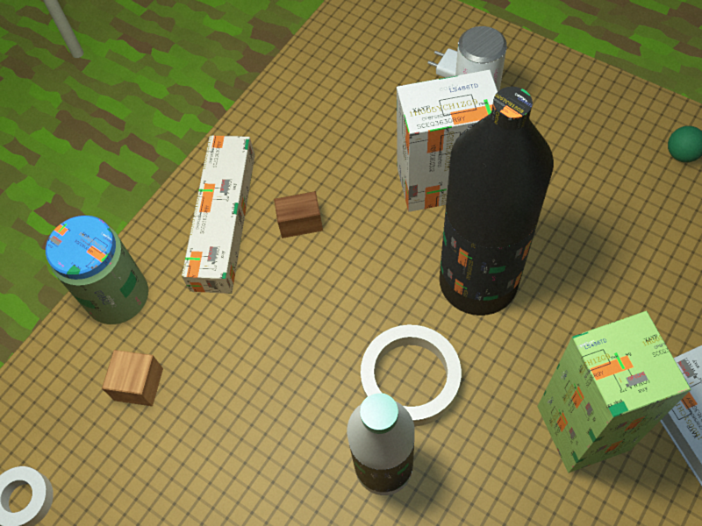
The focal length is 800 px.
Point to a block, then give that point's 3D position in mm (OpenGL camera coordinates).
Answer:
(132, 378), at (-222, -118, -817)

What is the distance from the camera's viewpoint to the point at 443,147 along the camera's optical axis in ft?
2.741

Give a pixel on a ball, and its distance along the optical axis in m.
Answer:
(685, 144), 0.916 m

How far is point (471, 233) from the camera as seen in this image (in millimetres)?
726

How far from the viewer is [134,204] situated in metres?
1.724

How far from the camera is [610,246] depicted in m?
0.903

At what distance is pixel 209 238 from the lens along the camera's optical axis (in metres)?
0.892

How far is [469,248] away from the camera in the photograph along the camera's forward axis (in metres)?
0.750

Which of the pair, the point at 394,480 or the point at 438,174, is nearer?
the point at 394,480

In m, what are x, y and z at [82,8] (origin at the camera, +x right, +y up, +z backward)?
(-0.672, 0.637, -2.002)

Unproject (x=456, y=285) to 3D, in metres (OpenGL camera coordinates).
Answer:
(0.110, -0.023, -0.832)

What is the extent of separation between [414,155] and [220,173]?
237mm

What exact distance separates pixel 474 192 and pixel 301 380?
30.1cm

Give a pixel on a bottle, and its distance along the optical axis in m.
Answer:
(493,205), 0.672 m

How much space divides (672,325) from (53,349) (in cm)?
67.3

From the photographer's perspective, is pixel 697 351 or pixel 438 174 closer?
pixel 697 351

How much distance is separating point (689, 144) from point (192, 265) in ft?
1.896

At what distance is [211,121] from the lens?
1815 millimetres

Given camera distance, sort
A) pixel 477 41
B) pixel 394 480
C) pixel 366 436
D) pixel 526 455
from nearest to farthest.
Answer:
pixel 366 436 → pixel 394 480 → pixel 526 455 → pixel 477 41

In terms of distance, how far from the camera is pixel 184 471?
81.3 centimetres
